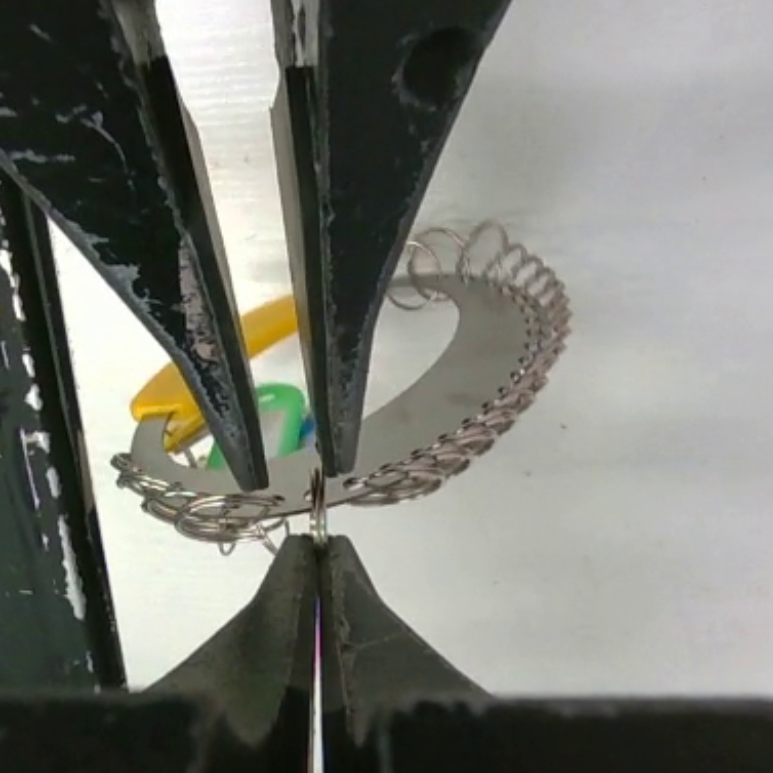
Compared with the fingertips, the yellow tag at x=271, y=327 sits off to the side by 0.016 m to the left.
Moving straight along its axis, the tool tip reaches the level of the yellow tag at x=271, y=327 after 0.113 m.
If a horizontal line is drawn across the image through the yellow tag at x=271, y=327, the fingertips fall below it.
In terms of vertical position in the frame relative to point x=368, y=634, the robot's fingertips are further up.
